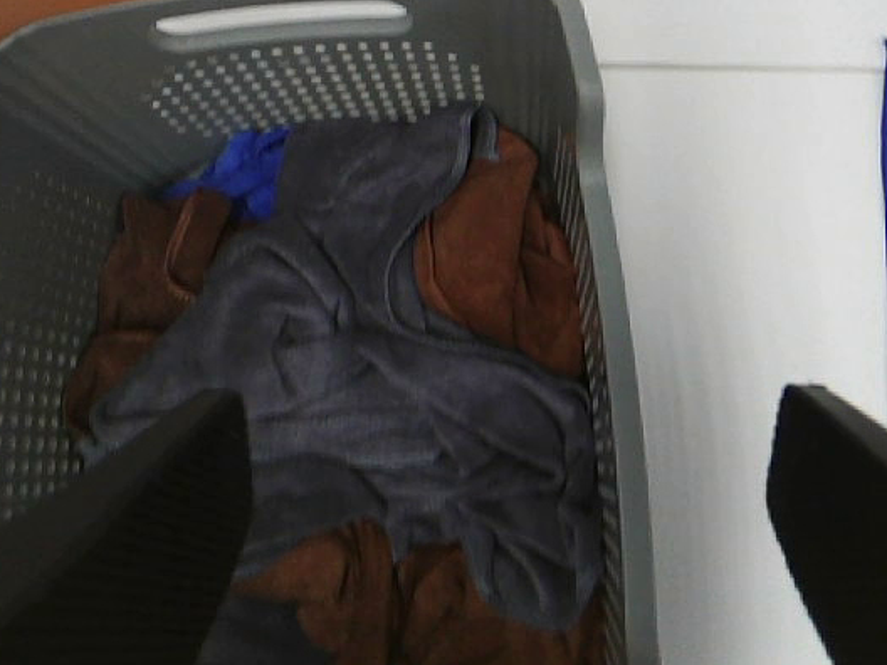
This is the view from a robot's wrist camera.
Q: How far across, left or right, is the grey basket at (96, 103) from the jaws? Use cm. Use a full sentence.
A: Centering the tool tip on the grey basket at (96, 103) calls for a sideways translation of 19.7cm left.
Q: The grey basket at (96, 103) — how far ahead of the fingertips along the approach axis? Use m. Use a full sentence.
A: Depth-wise, along the approach, the grey basket at (96, 103) lies in front of the fingers by 0.305m.
